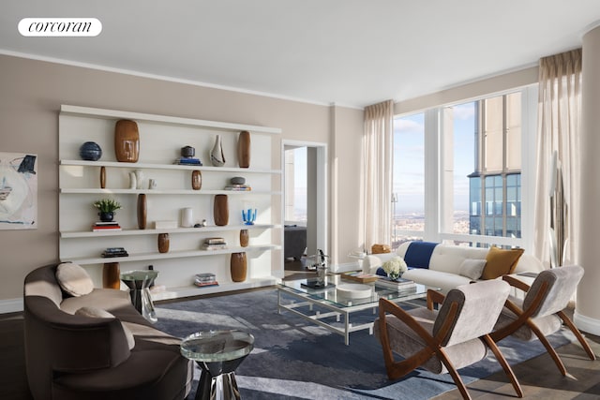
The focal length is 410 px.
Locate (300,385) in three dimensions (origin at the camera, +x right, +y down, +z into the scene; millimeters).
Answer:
(3, 1317, 2918)

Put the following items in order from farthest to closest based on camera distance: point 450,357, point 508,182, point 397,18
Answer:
point 508,182 > point 397,18 > point 450,357

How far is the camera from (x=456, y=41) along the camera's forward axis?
444cm

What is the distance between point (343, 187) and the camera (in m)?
7.44

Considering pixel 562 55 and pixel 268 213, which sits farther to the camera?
pixel 268 213

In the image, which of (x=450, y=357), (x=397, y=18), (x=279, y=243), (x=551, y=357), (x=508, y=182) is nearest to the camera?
(x=450, y=357)

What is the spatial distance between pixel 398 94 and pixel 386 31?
2595mm

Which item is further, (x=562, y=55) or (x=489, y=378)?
(x=562, y=55)

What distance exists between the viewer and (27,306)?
8.20 feet

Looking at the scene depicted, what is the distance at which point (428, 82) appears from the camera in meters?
6.01

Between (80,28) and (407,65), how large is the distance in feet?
13.7

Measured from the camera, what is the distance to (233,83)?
6.03 m

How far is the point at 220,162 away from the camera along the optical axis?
19.2 ft

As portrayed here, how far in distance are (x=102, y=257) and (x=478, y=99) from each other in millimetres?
5527

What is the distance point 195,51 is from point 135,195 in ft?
6.65

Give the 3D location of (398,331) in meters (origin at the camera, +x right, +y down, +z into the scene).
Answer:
(0.70, 0.93, 2.92)

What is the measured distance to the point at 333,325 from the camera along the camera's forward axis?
13.5ft

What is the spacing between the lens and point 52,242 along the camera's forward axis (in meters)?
4.93

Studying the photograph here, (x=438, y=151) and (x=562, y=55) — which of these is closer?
(x=562, y=55)

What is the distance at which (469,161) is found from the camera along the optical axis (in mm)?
6156

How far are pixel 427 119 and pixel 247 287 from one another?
155 inches

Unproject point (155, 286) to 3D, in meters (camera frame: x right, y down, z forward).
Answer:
(-1.92, 1.15, 5.46)

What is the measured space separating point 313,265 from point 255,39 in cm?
253
